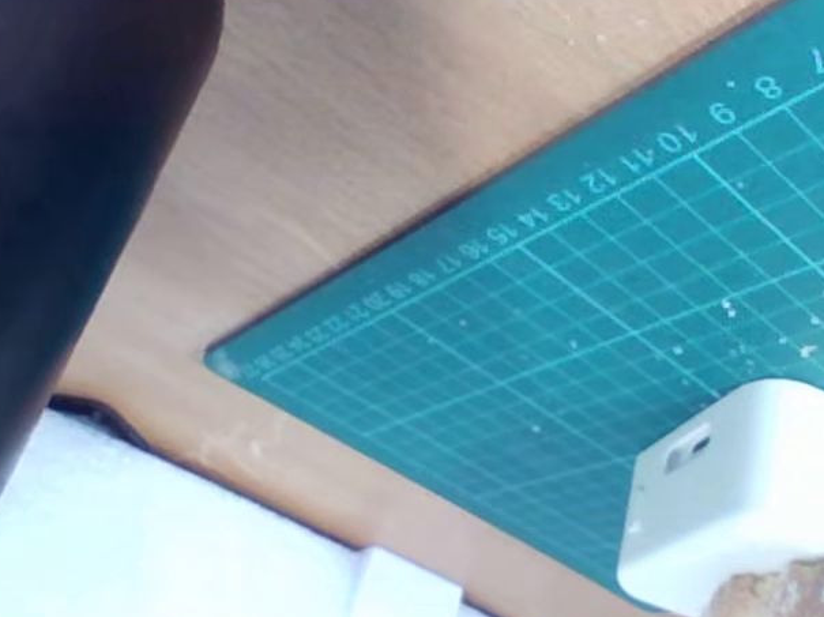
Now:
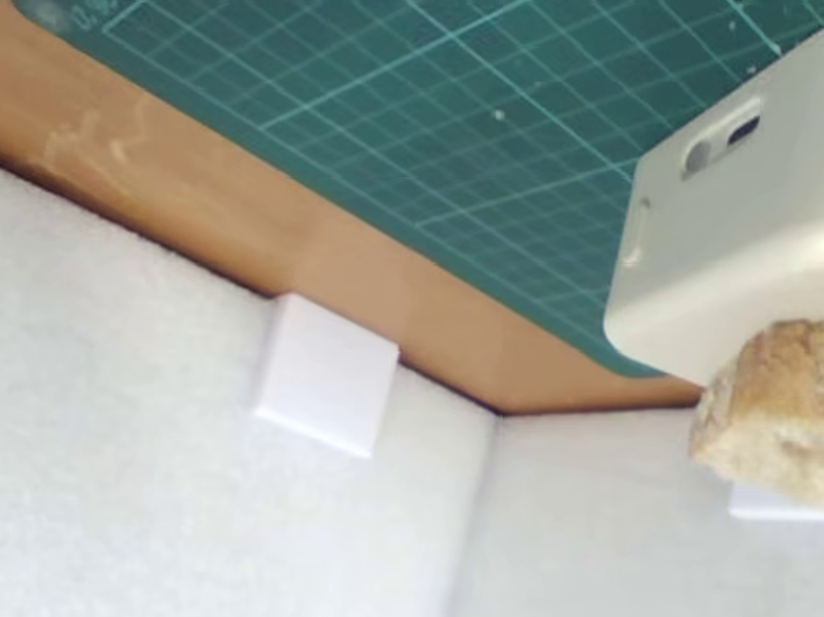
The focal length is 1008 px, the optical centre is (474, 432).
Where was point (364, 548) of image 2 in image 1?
out of view
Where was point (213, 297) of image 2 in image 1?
[314, 551]
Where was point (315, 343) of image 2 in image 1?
[396, 586]
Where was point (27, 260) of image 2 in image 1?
[180, 528]
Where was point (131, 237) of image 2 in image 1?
[255, 507]
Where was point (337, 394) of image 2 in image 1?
out of view
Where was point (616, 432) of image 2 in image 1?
out of view
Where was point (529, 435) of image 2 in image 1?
out of view
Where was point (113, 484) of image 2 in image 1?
out of view
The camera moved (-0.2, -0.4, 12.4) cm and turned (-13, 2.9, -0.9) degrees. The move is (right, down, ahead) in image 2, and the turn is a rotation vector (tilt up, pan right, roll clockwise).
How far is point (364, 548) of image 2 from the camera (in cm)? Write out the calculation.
In image 1: out of view, so can't triangulate
Depth ≈ 57.1 cm
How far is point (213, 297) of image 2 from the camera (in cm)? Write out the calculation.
In image 1: (314, 551)
Lens distortion: small
Corrected for the turn = (314, 551) rotated by (13, -2.9, 0.9) degrees = (261, 318)
Parallax in x = 261 - 213 = 48 px
Pixels from centre = 261 - 474 = -213 px
Depth = (focal length · move right - pixels from centre · move ahead) / parallax = (1008 · (-0.2) - (-213) · 12.4) / 48 = (-201.6 - (-2641.2)) / 48 = 2439.6 / 48 = 50.8 cm
